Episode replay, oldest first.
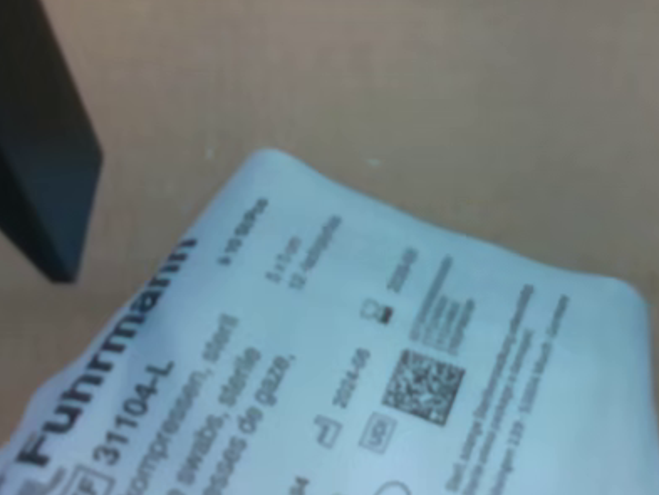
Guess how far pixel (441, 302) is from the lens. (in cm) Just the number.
13.4
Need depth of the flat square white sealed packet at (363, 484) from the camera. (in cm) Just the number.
11.9
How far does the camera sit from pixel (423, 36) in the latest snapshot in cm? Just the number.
19.7
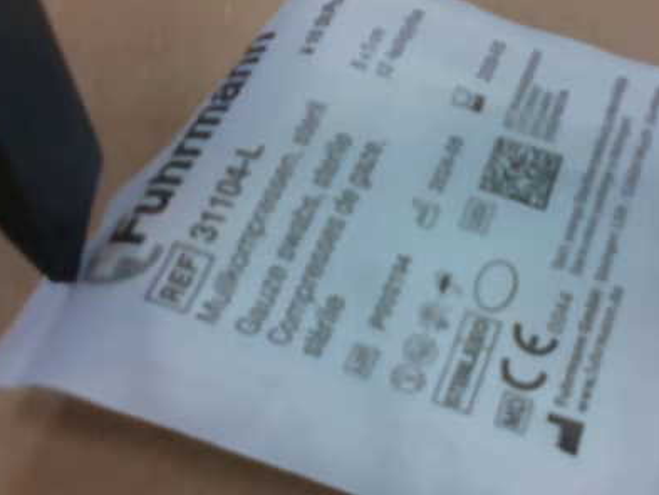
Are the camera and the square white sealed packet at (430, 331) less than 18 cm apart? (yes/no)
yes
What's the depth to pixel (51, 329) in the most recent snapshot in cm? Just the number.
11.5
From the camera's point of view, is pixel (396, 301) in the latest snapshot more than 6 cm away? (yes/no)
yes
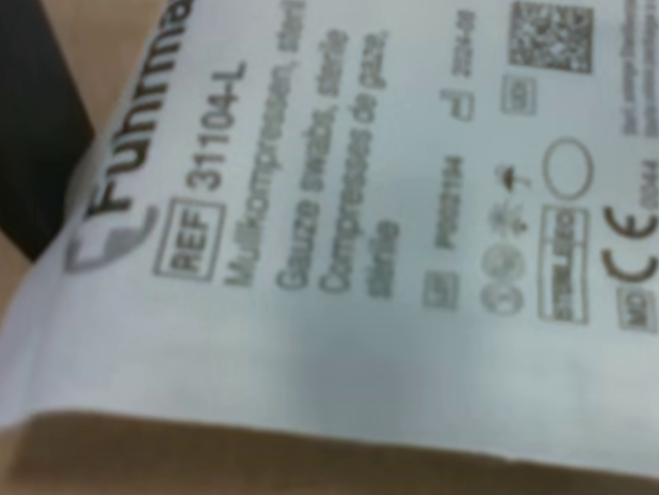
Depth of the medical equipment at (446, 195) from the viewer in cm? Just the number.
9.3
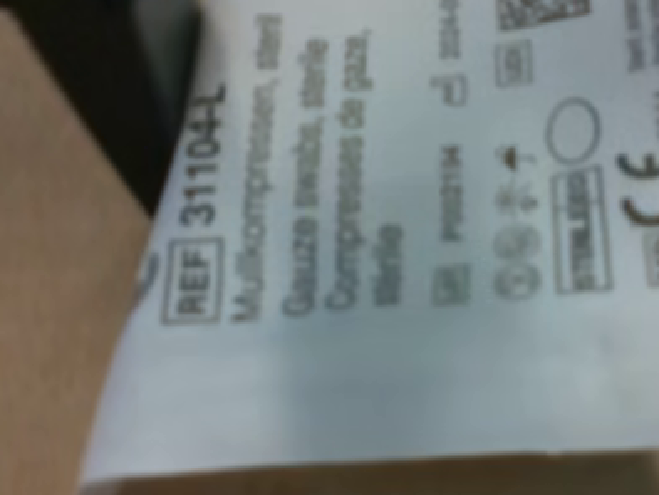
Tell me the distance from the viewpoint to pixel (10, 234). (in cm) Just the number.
11.6
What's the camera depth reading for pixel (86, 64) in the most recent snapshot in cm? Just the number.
9.1
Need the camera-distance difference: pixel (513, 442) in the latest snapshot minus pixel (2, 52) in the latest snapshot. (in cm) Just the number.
-4.8
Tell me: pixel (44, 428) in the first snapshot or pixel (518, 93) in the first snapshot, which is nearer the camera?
pixel (44, 428) in the first snapshot
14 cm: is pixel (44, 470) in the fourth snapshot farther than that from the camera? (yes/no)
no
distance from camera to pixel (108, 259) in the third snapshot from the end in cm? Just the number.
11.6
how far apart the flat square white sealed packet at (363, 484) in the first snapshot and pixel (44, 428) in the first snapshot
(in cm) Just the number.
3.8
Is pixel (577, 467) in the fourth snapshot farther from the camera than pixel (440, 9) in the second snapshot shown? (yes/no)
no
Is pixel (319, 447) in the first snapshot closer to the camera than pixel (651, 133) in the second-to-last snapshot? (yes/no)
no
